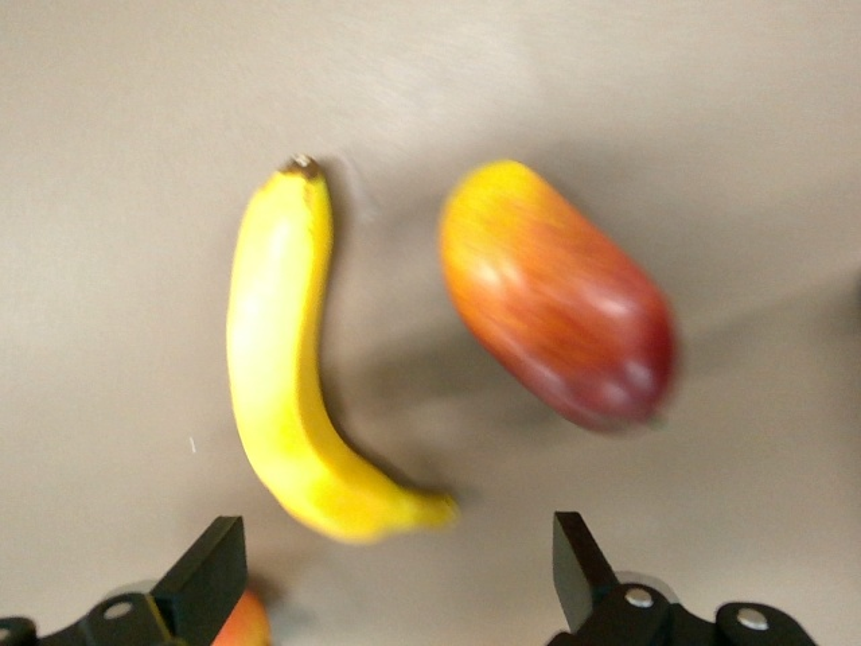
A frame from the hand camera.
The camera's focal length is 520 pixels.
### Camera-to-oval fruit range? Roughly is fine. Write numbers in words.
one hundred eighty-one millimetres

### The banana — depth? Roughly is fine. Write numbers in words.
two hundred twenty-eight millimetres

### Calculate the distance from the banana at column 299, row 361 to the oval fruit at column 558, row 314. Roughly is fine. Write numbers in words.
one hundred fourteen millimetres

